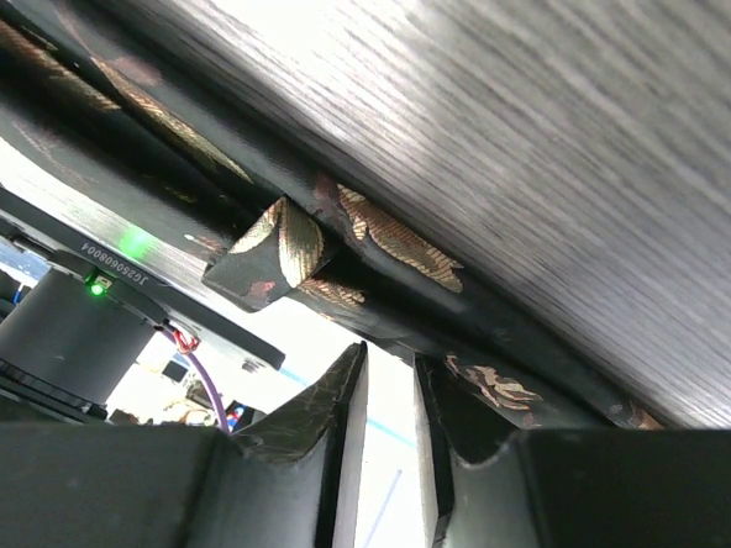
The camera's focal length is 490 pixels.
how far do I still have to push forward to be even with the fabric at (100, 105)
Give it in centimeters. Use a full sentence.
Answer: Only counting the approach direction, the fabric at (100, 105) is forward of the fingertip plane by 0.7 cm.
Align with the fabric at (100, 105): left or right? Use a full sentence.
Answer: The fabric at (100, 105) lies to the gripper's left.
